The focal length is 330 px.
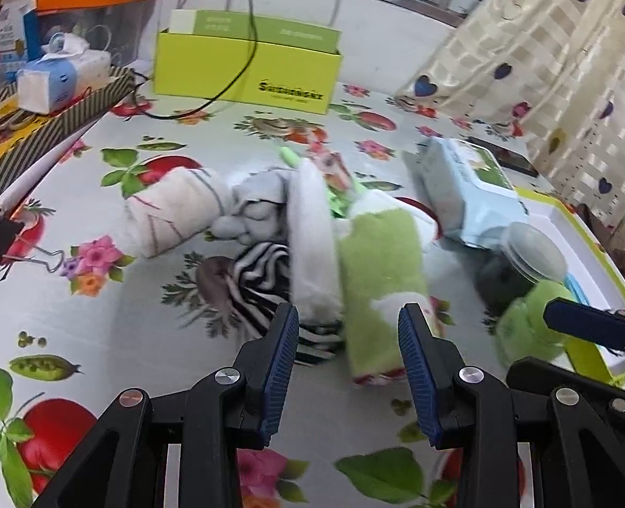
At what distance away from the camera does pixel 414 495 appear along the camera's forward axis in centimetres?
14.3

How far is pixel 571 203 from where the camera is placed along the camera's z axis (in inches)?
29.61

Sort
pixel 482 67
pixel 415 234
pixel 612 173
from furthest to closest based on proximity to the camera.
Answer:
pixel 612 173, pixel 482 67, pixel 415 234

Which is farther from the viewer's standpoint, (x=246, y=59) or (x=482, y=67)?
(x=482, y=67)

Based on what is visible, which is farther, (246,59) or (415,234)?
(246,59)

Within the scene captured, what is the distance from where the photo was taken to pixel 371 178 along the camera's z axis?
0.36 meters

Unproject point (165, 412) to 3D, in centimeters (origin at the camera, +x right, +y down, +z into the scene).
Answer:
(-3.9, 4.2, 7.4)

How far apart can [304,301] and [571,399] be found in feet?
0.45

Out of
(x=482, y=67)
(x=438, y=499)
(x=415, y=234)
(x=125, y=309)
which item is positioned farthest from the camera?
(x=482, y=67)

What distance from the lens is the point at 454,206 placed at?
28.9 cm

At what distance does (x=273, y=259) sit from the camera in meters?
0.20

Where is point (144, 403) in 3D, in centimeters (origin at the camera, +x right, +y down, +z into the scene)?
(-4.3, 3.8, 7.0)

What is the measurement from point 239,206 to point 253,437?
0.18 metres

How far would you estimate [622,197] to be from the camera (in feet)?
2.08

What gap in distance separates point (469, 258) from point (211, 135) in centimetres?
31.4

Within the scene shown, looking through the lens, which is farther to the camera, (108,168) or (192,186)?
(108,168)

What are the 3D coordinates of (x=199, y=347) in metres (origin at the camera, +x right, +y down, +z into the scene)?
(-0.069, 0.057, 0.186)

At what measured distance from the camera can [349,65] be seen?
0.58 meters

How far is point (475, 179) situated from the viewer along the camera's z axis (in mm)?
287

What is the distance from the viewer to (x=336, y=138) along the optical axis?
0.42 metres

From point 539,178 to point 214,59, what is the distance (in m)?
0.63

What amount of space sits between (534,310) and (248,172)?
0.28 m

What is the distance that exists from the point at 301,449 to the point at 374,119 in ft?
1.62
